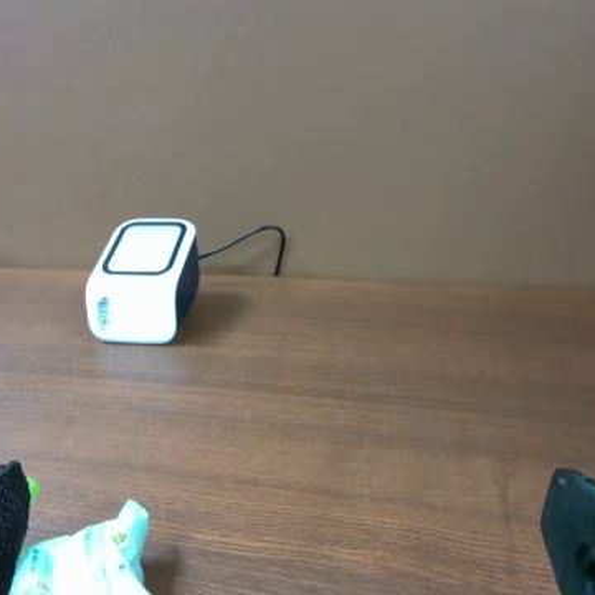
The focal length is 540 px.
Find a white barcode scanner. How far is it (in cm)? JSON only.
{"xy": [142, 286], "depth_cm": 49.2}
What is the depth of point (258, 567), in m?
0.291
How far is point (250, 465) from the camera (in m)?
0.361
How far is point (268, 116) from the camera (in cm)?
56.9
